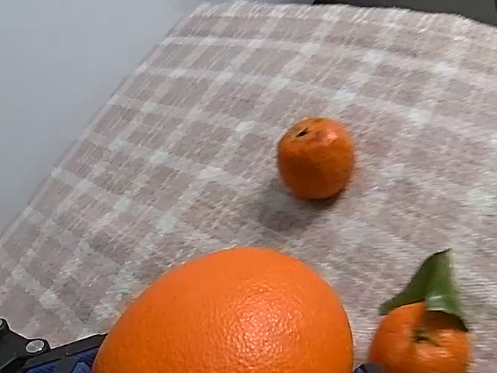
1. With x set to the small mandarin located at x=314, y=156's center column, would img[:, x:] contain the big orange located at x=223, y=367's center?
No.
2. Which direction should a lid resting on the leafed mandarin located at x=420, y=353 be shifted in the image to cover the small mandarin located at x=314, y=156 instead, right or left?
Left.
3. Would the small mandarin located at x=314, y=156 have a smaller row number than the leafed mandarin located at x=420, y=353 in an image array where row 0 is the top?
Yes.
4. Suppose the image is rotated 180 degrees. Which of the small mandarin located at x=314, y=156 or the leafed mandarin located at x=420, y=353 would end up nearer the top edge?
The leafed mandarin.
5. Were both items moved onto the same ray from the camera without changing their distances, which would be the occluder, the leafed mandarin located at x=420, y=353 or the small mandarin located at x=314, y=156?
The leafed mandarin.
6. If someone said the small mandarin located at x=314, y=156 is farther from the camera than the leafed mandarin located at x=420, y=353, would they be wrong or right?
Right.
